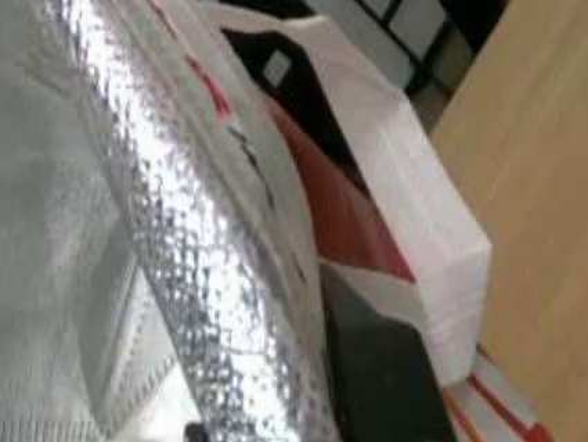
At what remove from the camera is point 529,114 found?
0.571 m

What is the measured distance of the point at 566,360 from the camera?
41.3cm

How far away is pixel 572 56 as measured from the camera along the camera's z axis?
1.822 ft

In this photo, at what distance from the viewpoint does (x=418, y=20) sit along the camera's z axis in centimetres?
276.8

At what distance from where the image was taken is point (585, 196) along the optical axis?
46.4 cm
